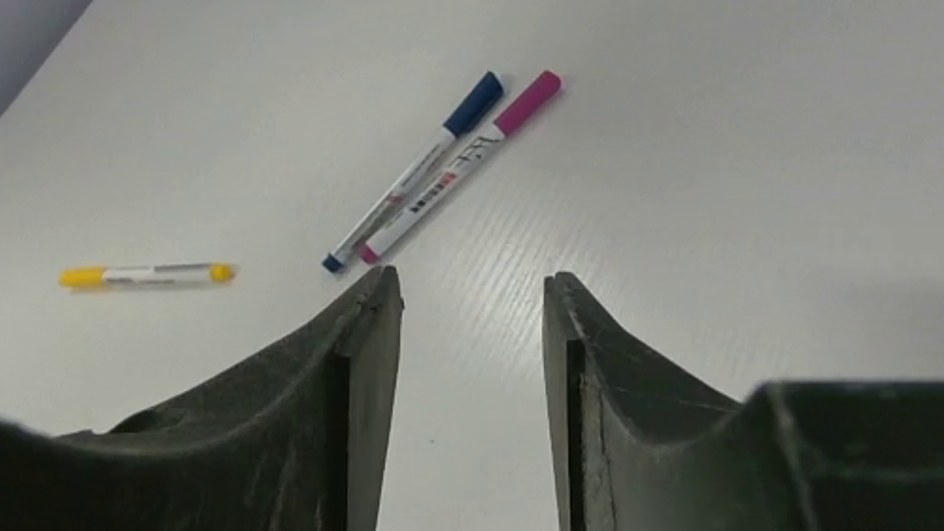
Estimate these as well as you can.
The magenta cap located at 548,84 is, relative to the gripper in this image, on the right.
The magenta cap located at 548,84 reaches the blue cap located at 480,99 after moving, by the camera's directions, 4 cm left, 1 cm down and 1 cm forward.
